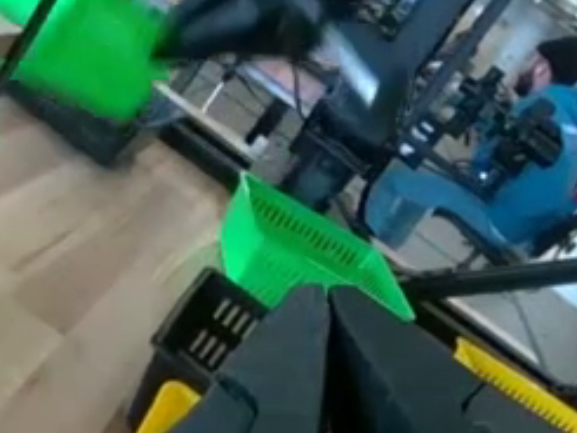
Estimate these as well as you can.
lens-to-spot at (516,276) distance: 78.4 centimeters
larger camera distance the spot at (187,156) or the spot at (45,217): The spot at (187,156)
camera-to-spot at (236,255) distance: 59.3 centimeters
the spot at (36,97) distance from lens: 60.6 centimeters
